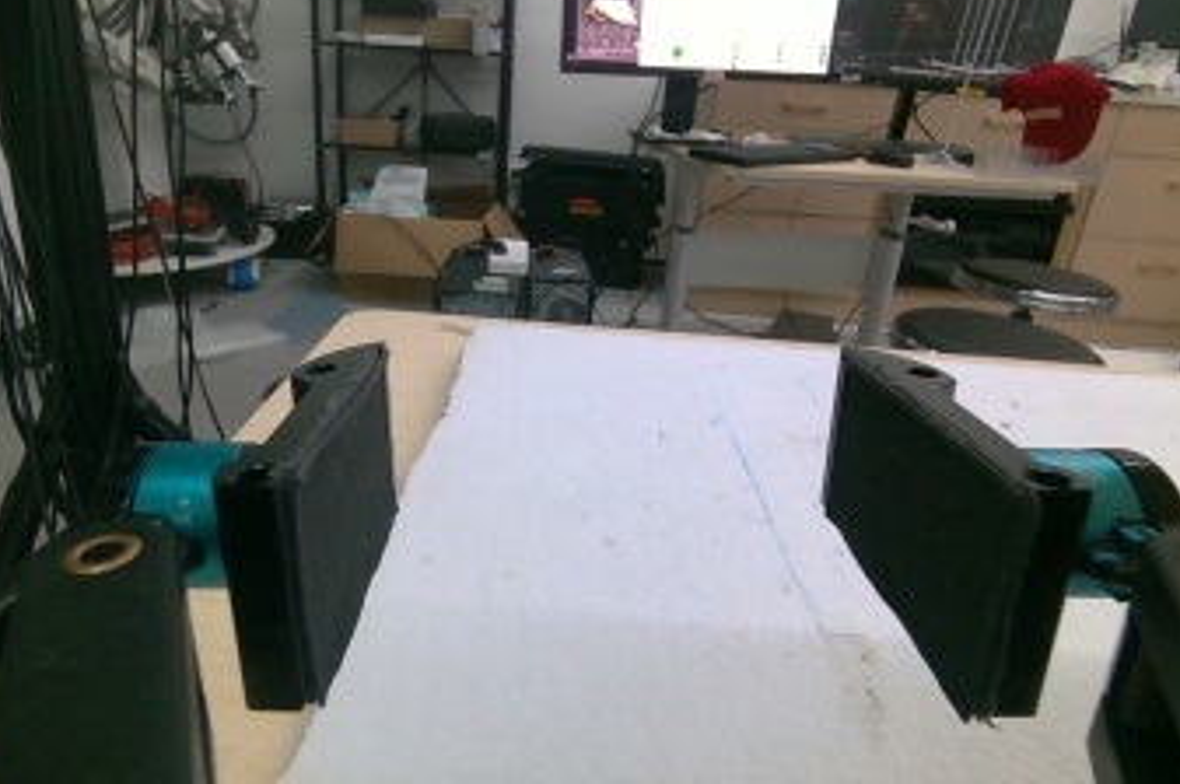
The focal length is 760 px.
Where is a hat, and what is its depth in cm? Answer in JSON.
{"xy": [1055, 92], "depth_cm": 151.1}
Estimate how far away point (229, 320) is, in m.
2.393
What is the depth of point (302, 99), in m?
3.059
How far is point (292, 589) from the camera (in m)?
0.072
